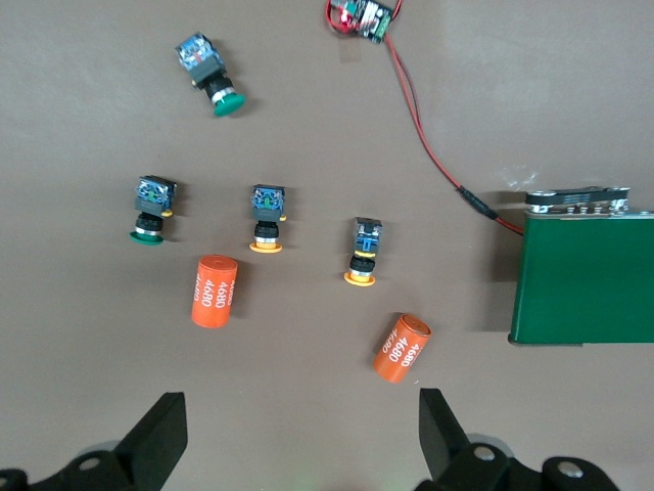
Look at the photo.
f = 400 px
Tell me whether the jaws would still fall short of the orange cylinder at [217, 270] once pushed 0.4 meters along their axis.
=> no
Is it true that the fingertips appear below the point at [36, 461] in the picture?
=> no
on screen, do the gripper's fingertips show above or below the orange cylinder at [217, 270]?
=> below
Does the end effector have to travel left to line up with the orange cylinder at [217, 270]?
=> yes
